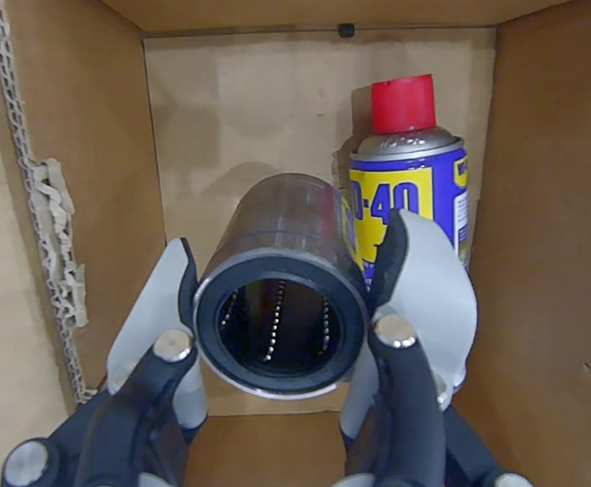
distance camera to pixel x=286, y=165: 26.2 centimetres.
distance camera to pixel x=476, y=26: 24.6 centimetres.
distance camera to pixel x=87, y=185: 14.3 centimetres.
